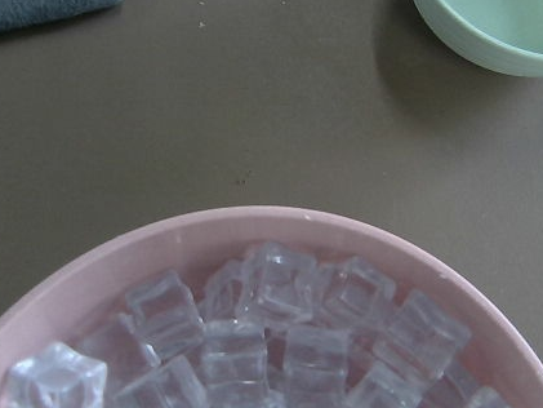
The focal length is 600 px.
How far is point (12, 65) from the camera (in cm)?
30.1
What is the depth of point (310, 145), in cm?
30.4
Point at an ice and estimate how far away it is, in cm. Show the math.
Position in the image: (169, 322)
Edge pixels: (150, 282), (182, 351)
Size in the image = sqrt((182 - 150)**2 + (351 - 282)**2) = 76 px
True size ~ 2.7 cm
Depth = focal length * true size / size in the image = 600 * 2.7 / 76 = 21.3 cm
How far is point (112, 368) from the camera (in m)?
0.20
